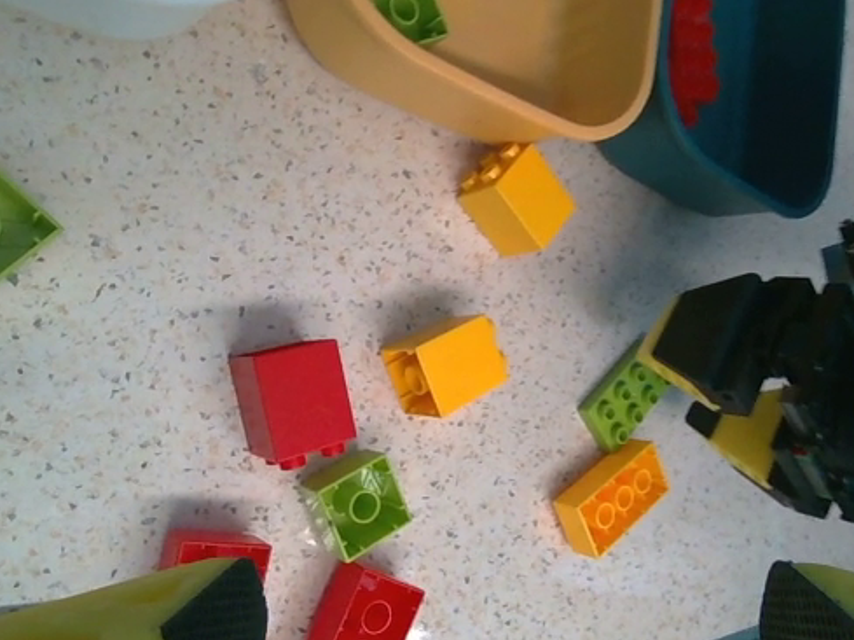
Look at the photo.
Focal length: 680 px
Operator: After a quarter turn clockwise, is the red brick at 364,632 below or above the orange brick at 612,497?
[1] above [2] below
Robot: 1
Operator: Which side of the orange brick at 612,497, right or left from the camera's view, can a gripper come in from sideways with no risk of bumping the red brick at 364,632?
[1] left [2] right
Robot: 2
